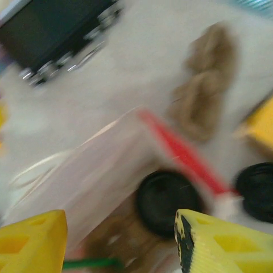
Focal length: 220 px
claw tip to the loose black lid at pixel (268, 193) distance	35.4 centimeters
